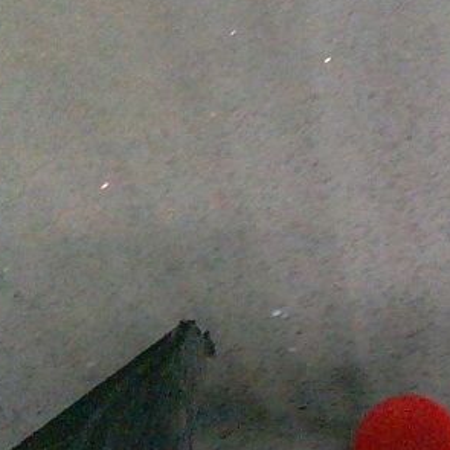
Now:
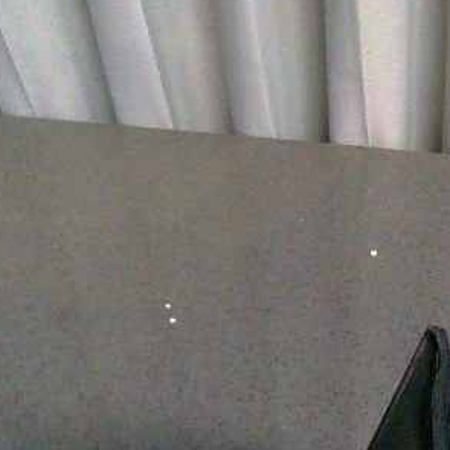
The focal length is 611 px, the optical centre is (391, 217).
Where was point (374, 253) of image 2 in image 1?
[328, 61]
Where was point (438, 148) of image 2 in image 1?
out of view
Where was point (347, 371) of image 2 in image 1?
[323, 212]
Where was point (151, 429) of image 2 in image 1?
[112, 320]
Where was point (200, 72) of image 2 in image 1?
out of view
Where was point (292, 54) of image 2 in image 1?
out of view
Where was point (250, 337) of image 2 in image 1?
[202, 190]
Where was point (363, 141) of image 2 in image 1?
out of view
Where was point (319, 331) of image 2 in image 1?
[282, 169]
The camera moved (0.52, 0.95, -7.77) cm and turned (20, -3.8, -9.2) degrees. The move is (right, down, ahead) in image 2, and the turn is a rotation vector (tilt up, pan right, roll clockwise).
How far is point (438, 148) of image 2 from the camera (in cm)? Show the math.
Match in image 1: out of view, so can't triangulate
Depth ≈ 71.4 cm
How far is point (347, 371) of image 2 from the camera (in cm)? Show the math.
Match in image 1: (323, 212)
Lens distortion: small
With the camera's turn undone = (323, 212) rotated by (-20, 3.8, 9.2) degrees = (345, 424)
Shift in y = 424 - 371 = 53 px
Pixels from centre = 424 - 217 = 207 px
Depth = (focal length · move down - pixels from centre · move ahead) / shift = (611 · 0.95 - 207 · (-7.77)) / 53 = (580.45 - (-1608.39)) / 53 = 2188.84 / 53 = 41.3 cm
